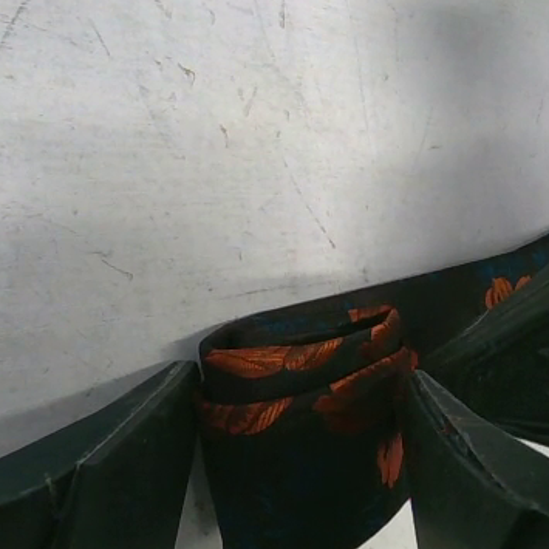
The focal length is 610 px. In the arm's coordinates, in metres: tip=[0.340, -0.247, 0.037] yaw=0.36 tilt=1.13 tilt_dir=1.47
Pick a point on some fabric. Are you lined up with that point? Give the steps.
Fabric: pixel (302, 381)
Spot straight below the gripper: (298, 380)
Offset right in the image ≈ -0.006 m
Offset up in the image ≈ 0.000 m
Image right, in the arm's axes = (cos(yaw), sin(yaw)) = (cos(0.36), sin(0.36)) = (0.936, 0.352)
Image up, in the arm's axes = (-sin(yaw), cos(yaw)) = (-0.352, 0.936)
Move = offset right · image right + offset up · image up = -0.006 · (0.936, 0.352) + 0.000 · (-0.352, 0.936) = (-0.006, -0.002) m
New position = tip + move = (0.340, -0.247) + (-0.006, -0.002) = (0.334, -0.249) m
Length of the move = √((-0.006)² + (-0.002)²) = 0.006 m
Lined up (within 0.02 m)? 0.006 < 0.02, so yes
